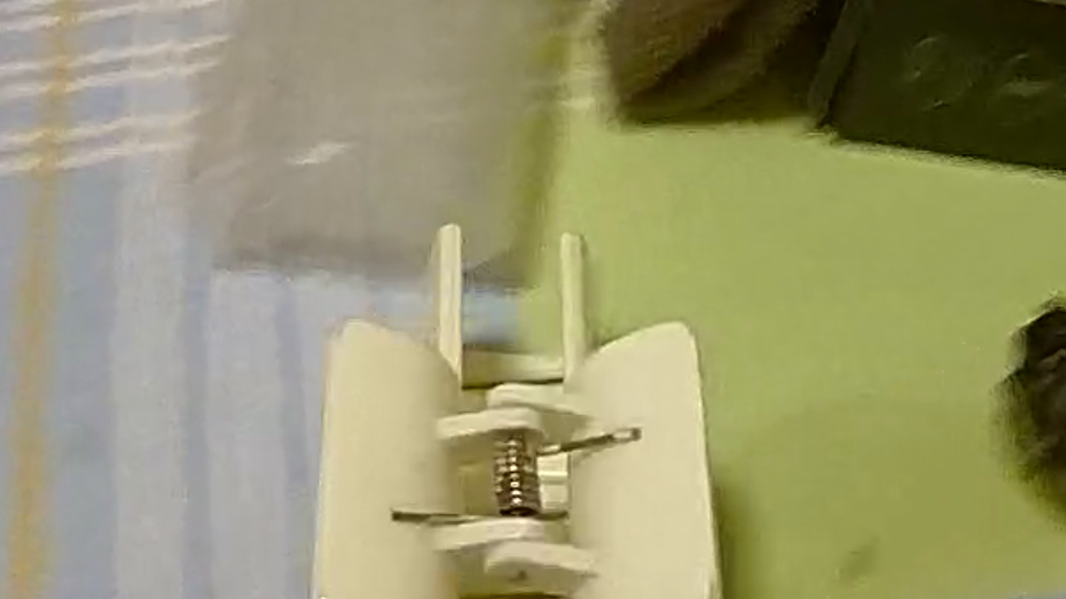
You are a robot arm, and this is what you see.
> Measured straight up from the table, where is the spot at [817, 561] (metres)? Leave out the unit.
0.000
